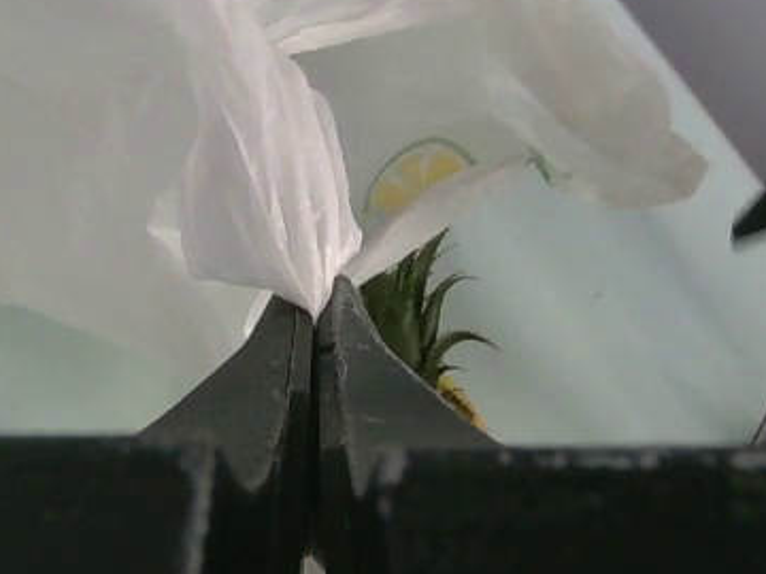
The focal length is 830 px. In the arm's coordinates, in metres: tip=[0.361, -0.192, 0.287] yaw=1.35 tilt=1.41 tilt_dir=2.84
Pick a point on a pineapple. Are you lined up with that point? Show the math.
Pineapple: at (405, 307)
Going straight down, the gripper lands at: (32, 504)
Error right in the image ≈ 0.155 m
Error up in the image ≈ 0.096 m
Image right, in the arm's axes = (cos(yaw), sin(yaw)) = (cos(1.35), sin(1.35)) = (0.219, 0.976)
Image up, in the arm's axes = (-sin(yaw), cos(yaw)) = (-0.976, 0.219)
Move = error right × image right + error up × image up = 0.155 × (0.219, 0.976) + 0.096 × (-0.976, 0.219) = (-0.060, 0.172) m
Target = tip + move = (0.361, -0.192) + (-0.060, 0.172) = (0.301, -0.020) m
Length of the move = √((-0.060)² + 0.172²) = 0.182 m
Lined up (within 0.02 m)? 0.182 ≥ 0.02, so no
